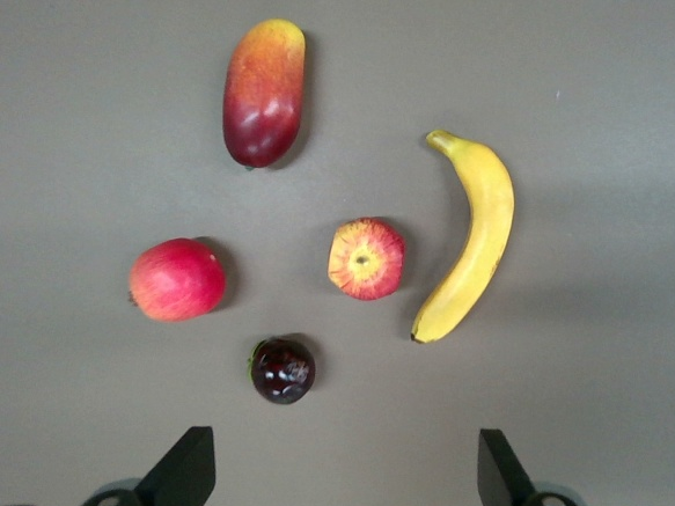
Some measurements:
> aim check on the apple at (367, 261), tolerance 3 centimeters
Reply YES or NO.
NO.
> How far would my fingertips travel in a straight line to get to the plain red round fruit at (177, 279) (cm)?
About 27.2 centimeters.
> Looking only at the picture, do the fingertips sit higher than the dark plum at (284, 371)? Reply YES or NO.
NO.
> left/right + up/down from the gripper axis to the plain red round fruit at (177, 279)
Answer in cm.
Move the gripper 15.6 centimeters to the left and 4.6 centimeters up.
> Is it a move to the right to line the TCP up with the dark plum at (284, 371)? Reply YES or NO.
NO.
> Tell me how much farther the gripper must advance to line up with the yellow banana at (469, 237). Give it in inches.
9.2 inches forward.
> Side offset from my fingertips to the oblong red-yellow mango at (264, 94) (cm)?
About 7.8 centimeters to the left, I think.
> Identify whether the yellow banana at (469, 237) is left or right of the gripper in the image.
From what I can see, right.
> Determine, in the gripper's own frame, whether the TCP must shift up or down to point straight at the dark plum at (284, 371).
For pointing at the dark plum at (284, 371), the required vertical shift in the tool frame is down.
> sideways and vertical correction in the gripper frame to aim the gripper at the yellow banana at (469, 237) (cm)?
In the end effector's frame, pointing the fingers straight at the yellow banana at (469, 237) calls for a shift of 9.2 centimeters to the right and 8.1 centimeters up.
